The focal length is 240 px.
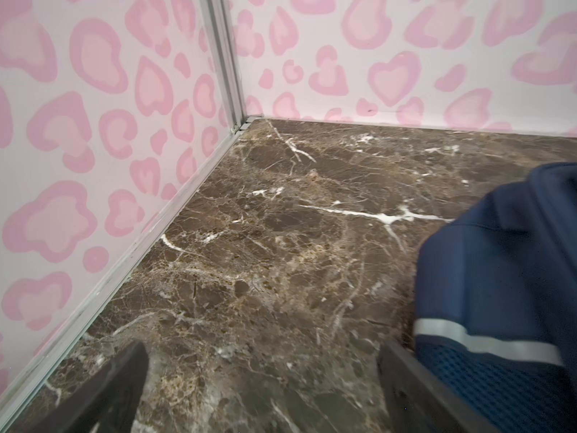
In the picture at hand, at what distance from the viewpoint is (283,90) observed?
0.475 meters

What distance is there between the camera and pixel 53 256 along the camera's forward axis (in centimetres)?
24.9

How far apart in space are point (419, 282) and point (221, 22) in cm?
46.5

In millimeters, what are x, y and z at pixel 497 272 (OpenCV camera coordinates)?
(139, 35, 181)

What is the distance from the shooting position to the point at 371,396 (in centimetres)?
18.2

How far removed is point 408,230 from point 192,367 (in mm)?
247

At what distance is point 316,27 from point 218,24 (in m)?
0.167

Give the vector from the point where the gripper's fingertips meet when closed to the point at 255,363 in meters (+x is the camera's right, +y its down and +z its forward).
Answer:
(-0.016, 0.063, 0.104)

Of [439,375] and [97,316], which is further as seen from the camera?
[97,316]

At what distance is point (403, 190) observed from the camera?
1.049 ft

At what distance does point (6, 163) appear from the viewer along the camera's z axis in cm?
19.9

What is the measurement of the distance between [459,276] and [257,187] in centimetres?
24.3

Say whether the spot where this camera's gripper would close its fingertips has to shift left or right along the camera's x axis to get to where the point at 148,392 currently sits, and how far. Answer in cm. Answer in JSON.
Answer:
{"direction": "left", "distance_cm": 10.3}

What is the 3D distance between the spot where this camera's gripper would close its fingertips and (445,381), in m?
0.122

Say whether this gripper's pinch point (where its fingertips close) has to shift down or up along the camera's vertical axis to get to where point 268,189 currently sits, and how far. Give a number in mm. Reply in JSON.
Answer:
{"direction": "up", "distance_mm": 85}

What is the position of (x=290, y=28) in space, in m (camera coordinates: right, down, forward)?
(0.000, -0.292, 0.404)

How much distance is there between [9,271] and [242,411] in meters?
0.265

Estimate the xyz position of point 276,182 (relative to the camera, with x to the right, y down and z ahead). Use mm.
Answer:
(-20, -45, 348)

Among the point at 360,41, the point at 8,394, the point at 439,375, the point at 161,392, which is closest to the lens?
the point at 439,375

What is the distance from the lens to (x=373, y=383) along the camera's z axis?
187mm

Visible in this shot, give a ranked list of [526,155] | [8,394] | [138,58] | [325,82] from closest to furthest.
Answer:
[8,394] < [138,58] < [526,155] < [325,82]

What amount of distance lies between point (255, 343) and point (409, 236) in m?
0.188

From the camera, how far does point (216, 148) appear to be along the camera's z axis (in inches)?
19.87

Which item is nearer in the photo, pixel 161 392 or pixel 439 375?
pixel 439 375

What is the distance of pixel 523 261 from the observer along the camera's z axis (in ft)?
0.579

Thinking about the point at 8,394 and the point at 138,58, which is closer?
the point at 8,394

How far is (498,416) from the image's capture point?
0.137m
